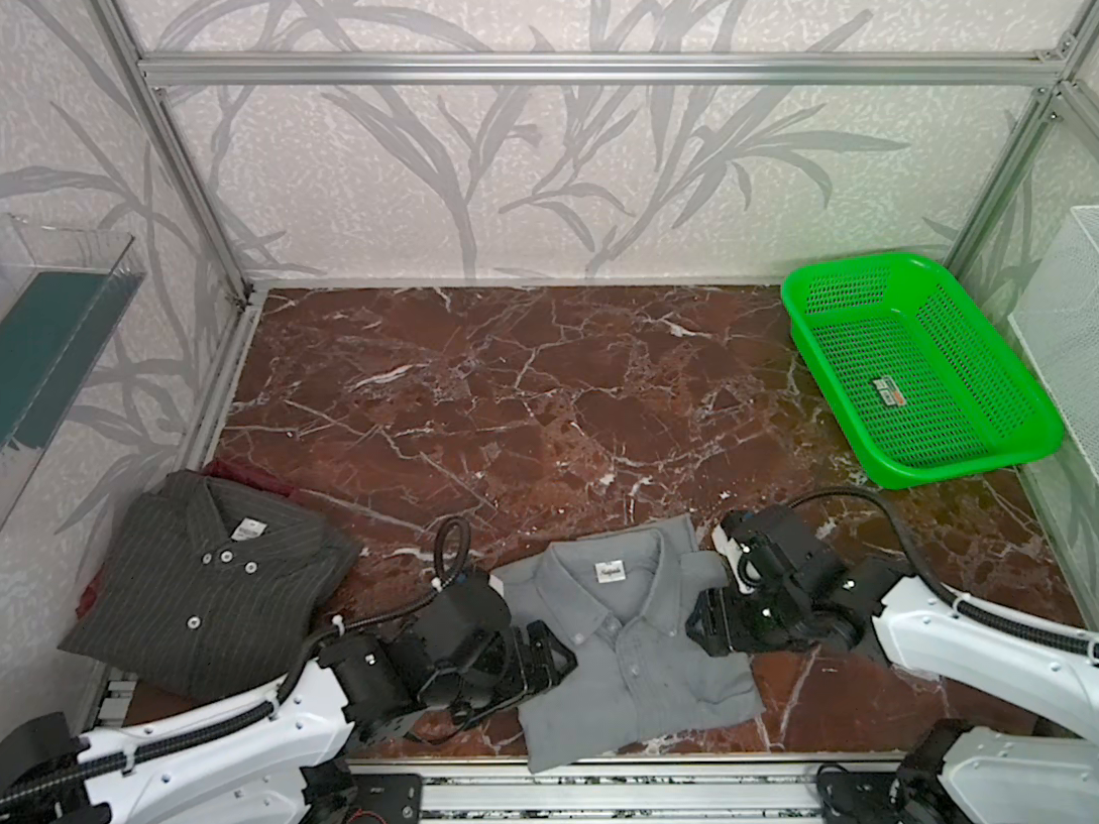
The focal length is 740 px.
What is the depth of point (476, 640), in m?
0.649
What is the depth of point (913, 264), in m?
1.156
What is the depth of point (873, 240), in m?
1.236
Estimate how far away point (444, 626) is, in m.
0.638
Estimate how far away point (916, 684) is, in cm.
84.4
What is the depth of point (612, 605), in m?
0.865
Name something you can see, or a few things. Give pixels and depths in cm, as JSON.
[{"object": "green plastic basket", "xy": [912, 381], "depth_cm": 111.5}, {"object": "dark striped folded shirt", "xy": [207, 560], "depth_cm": 87.2}]
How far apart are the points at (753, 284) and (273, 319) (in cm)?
79.6
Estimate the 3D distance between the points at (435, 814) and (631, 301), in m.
0.770
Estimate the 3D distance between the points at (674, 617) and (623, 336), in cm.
46.8
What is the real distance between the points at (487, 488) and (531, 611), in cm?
19.7
